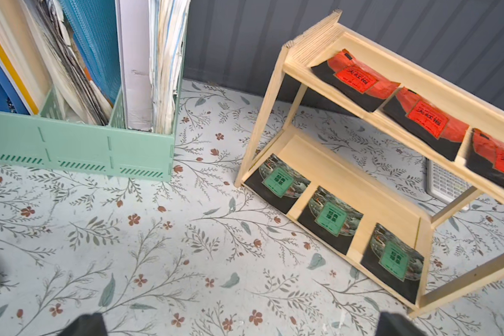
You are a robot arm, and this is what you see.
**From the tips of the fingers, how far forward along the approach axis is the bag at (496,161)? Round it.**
0.19 m.

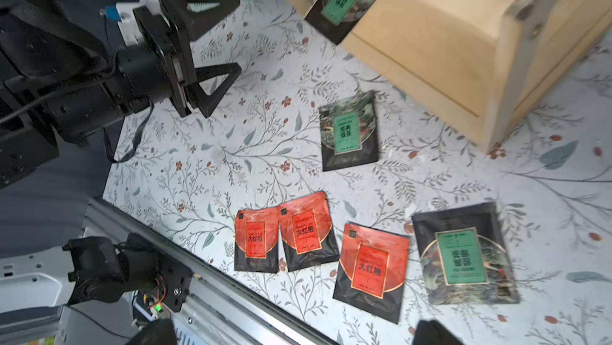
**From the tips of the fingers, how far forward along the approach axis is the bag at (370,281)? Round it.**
0.19 m.

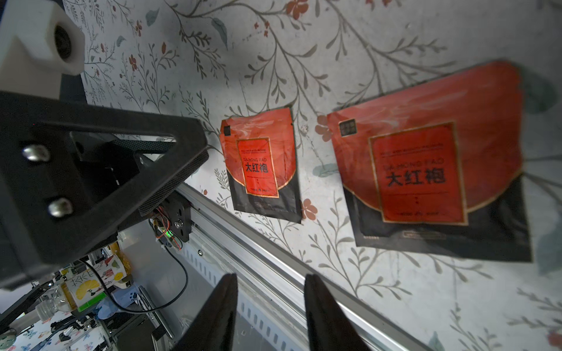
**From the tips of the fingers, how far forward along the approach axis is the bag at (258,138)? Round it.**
0.10 m.

